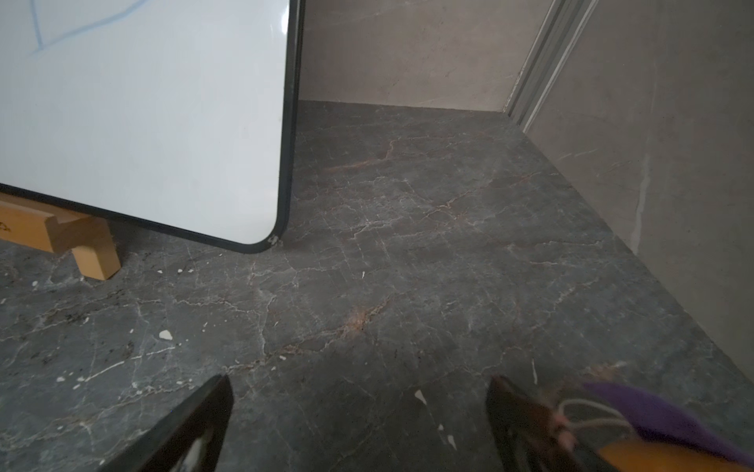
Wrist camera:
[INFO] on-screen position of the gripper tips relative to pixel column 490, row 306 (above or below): below
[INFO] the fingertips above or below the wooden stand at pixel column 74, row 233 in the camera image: below
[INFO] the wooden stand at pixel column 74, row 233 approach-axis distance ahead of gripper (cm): 7.3
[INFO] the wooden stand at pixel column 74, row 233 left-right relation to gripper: left
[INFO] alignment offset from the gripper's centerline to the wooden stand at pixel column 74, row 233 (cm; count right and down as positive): (-16.9, -2.1)
